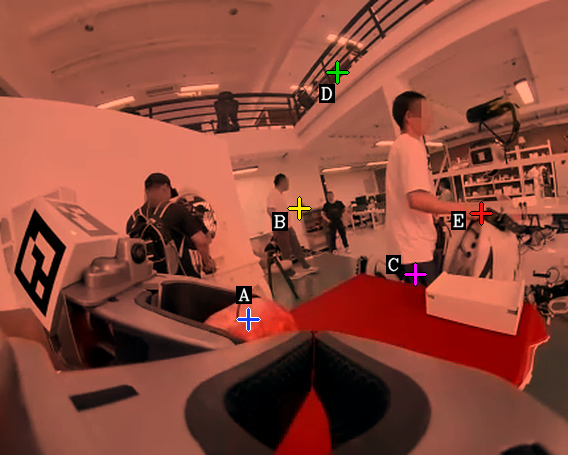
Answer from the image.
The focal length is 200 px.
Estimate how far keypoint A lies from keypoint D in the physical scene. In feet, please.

13.2 ft

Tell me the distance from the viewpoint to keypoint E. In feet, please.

2.0 ft

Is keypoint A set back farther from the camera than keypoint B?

No

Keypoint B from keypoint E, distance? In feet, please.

15.5 ft

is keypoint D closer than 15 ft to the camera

Yes

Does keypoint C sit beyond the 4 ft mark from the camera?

No

